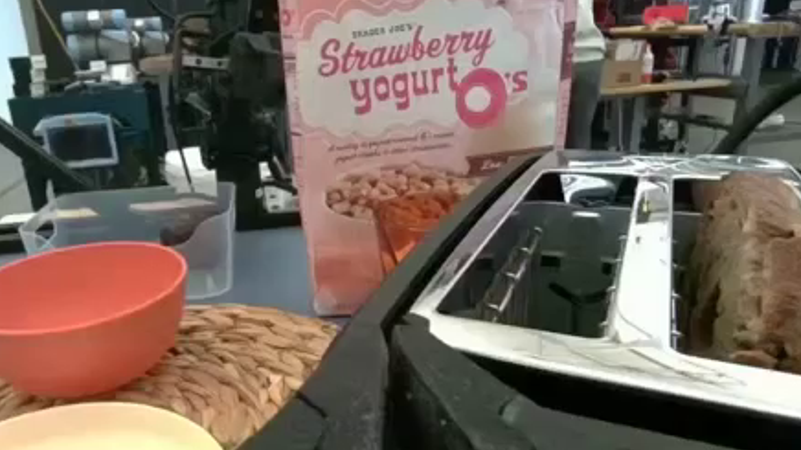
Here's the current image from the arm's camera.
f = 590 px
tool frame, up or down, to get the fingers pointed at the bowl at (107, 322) down
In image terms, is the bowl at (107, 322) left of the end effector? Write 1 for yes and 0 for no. 1
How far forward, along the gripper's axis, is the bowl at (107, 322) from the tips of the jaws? ~21 cm
